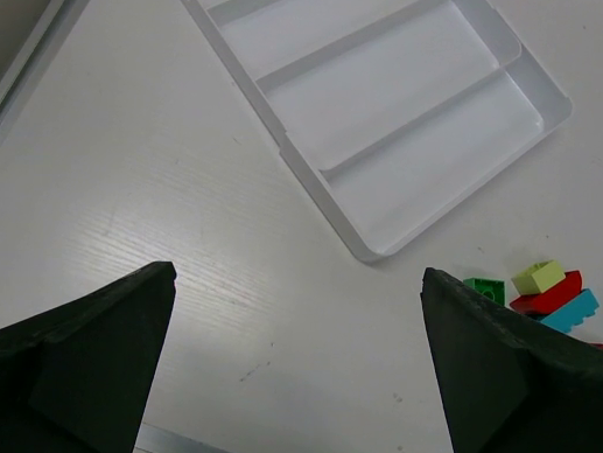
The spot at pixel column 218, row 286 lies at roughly 38.7 cm from the camera.
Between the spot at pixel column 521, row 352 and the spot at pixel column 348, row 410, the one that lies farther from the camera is the spot at pixel column 348, row 410.
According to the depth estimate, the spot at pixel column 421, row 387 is 39.8 cm from the camera.
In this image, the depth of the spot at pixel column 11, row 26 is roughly 41.8 cm.
